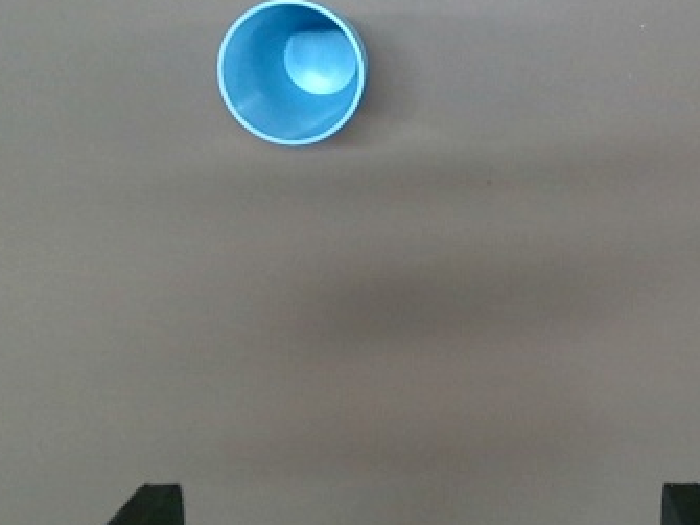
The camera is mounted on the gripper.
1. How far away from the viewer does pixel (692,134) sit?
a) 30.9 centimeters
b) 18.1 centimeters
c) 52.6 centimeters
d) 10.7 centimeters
c
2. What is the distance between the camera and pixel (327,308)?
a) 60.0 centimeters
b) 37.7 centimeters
a
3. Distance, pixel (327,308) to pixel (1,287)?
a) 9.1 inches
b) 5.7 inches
a
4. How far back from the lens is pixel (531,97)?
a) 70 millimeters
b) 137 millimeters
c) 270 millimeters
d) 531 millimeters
d
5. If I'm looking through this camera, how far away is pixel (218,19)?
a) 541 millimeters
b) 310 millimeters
a
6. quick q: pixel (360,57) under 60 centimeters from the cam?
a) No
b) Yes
b
